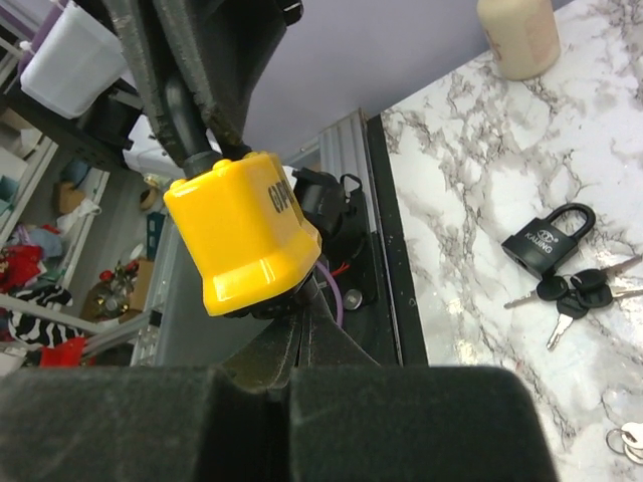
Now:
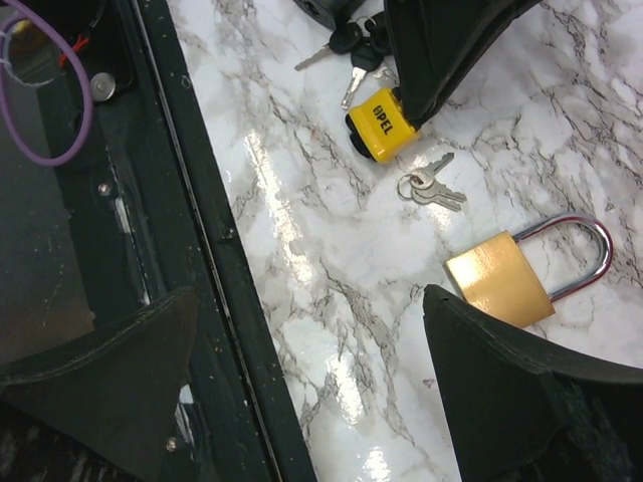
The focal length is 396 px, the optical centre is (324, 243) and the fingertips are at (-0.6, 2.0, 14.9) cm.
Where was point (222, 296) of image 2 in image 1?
out of view
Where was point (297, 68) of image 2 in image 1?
[506, 306]
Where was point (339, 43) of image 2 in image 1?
[545, 291]
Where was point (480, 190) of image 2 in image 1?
out of view
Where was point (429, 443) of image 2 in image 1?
out of view
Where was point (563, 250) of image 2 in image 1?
out of view
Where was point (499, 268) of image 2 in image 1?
out of view
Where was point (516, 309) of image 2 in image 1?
out of view
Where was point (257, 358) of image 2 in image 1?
out of view
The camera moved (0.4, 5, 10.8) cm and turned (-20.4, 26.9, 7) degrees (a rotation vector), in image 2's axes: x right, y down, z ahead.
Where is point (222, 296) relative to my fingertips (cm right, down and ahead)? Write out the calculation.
Match in image 1: out of view, so can't triangulate
Depth by eye ~ 34.3 cm
Right of the camera = (x - centre x) * depth / focal length = (222 - 324) * 34.3 / 396 = -8.8 cm
Down from the camera = (y - centre y) * depth / focal length = (296 - 243) * 34.3 / 396 = 4.6 cm
From the fingertips = (right, down, depth) - fingertips = (-8.8, 4.6, 34.3) - (-0.6, 2.0, 14.9) = (-8.2, 2.6, 19.4) cm
Between the fingers? no
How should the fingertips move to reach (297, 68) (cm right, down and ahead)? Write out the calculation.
Match in image 1: (506, 306)
Lens distortion: small
Without the rotation = (506, 306) rotated by (20.4, -26.9, -7) degrees = (306, 152)
Disparity in y = 152 - 68 = 84 px
Pixels from centre = 152 - 243 = -91 px
Depth = (focal length * move down - pixels from centre * move ahead) / disparity = (396 * 5 - (-91) * 10.8) / 84 = (1980 - (-982.8)) / 84 = 2962.8 / 84 = 35.3 cm
Right of the camera = (x - centre x) * depth / focal length = (297 - 324) * 35.3 / 396 = -2.4 cm
Down from the camera = (y - centre y) * depth / focal length = (68 - 243) * 35.3 / 396 = -15.6 cm
From the fingertips = (right, down, depth) - fingertips = (-2.4, -15.6, 35.3) - (-0.6, 2.0, 14.9) = (-1.8, -17.6, 20.4) cm
Between the fingers? no
